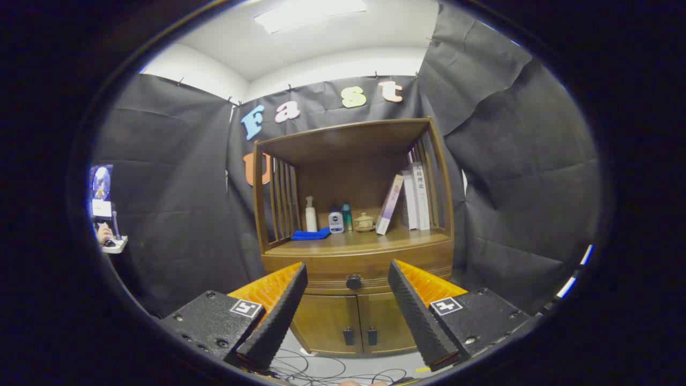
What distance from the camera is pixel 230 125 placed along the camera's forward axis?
1.247 m

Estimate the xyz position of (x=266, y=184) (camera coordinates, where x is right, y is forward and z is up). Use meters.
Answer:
(-0.545, 1.068, 0.087)

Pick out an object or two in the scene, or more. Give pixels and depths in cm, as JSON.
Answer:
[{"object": "drawer knob", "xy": [354, 282], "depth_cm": 37.0}, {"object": "countertop", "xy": [343, 244], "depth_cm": 53.0}, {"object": "closed drawer", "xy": [321, 268], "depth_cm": 41.9}]

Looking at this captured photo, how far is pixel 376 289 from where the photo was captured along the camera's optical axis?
391mm

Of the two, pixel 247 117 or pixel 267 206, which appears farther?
pixel 247 117

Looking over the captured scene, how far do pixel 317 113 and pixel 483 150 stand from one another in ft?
4.252

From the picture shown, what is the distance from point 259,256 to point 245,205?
47.1 cm

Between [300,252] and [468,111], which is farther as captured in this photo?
[468,111]

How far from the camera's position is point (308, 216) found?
0.743 metres

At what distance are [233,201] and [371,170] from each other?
1074mm

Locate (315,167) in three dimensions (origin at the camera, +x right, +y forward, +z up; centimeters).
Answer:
(-15.2, 80.5, 15.2)

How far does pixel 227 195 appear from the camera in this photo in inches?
44.81

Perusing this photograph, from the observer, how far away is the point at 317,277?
1.369ft

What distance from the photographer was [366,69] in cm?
139.5

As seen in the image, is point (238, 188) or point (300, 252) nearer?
point (300, 252)

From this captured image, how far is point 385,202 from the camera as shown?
0.689 meters

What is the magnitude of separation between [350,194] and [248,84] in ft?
8.088

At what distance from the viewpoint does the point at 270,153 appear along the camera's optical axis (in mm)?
581
